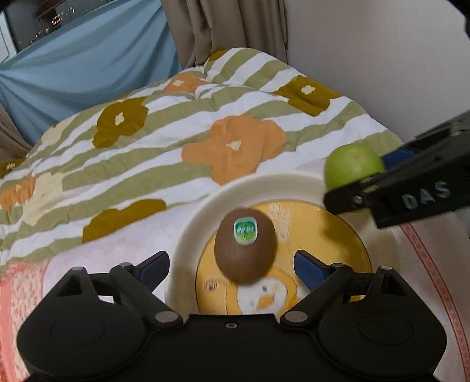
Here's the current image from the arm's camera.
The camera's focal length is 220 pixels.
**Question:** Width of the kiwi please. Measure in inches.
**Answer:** Close to 2.1in.

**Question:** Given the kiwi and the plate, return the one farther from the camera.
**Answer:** The plate is the farther one.

